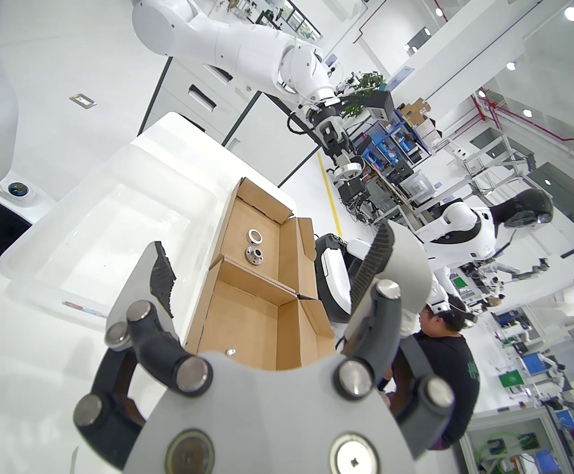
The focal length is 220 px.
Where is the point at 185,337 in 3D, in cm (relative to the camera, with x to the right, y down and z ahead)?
(-15.7, 18.8, 37.0)

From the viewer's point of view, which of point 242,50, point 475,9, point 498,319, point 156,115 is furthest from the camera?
point 498,319

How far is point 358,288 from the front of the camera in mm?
96

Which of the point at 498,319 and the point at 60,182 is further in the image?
the point at 498,319

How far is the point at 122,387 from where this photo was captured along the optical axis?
7.0 centimetres

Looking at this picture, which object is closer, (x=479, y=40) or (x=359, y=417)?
(x=359, y=417)

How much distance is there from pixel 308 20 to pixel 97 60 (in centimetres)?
566.4

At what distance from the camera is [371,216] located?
4509mm

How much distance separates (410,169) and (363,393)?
496.2 cm

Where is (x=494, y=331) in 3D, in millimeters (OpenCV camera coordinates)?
(4695, 2231, 4267)

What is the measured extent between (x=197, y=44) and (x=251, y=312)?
572mm

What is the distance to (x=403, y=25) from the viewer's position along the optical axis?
5265 millimetres

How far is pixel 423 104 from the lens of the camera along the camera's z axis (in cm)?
393.0

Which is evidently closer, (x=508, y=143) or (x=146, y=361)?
(x=146, y=361)

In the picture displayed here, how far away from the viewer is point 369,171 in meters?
4.288

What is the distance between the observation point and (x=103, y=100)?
1.555 meters

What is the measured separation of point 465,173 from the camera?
450.4cm

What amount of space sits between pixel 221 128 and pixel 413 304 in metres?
1.129

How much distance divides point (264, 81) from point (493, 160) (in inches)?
217.93

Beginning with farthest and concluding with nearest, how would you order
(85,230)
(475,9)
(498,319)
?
(498,319), (475,9), (85,230)

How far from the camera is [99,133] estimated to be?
53.46 inches

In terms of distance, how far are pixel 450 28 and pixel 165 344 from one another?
20.338 ft

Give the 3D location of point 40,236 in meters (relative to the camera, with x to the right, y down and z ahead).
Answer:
(-0.355, 0.014, 0.311)
